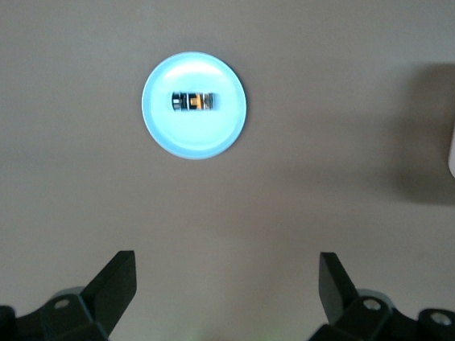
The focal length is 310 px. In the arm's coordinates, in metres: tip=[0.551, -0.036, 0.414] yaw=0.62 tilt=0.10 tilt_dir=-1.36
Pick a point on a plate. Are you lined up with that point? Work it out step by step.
Plate: at (195, 138)
Spot straight below the gripper: (250, 144)
Error right in the picture ≈ -0.101 m
Error up in the picture ≈ 0.015 m
Picture right, in the arm's axes = (cos(yaw), sin(yaw)) = (cos(0.62), sin(0.62)) = (0.814, 0.581)
Picture up, in the arm's axes = (-sin(yaw), cos(yaw)) = (-0.581, 0.814)
Move = error right × picture right + error up × picture up = -0.101 × (0.814, 0.581) + 0.015 × (-0.581, 0.814) = (-0.091, -0.046) m
Target = tip + move = (0.551, -0.036) + (-0.091, -0.046) = (0.460, -0.082) m
Distance to move = √((-0.091)² + (-0.046)²) = 0.102 m
Lined up (within 0.02 m)? 0.102 ≥ 0.02, so no
